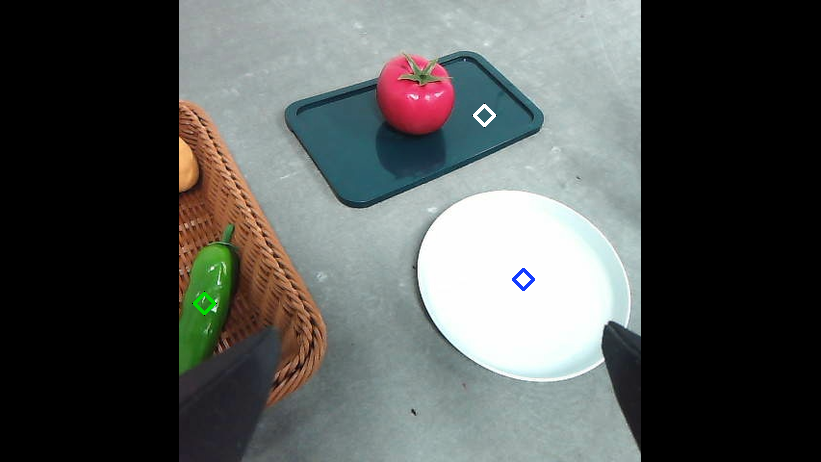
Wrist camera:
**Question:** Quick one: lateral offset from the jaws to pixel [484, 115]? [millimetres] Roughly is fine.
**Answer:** 48 mm to the right

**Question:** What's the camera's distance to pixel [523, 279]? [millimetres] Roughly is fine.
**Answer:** 392 mm

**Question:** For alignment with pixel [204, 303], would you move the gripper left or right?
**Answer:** Left

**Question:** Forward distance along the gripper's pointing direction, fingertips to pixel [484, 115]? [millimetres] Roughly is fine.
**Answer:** 428 mm

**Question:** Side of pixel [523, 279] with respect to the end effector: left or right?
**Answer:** Right

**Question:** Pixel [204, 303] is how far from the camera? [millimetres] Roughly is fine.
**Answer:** 310 mm

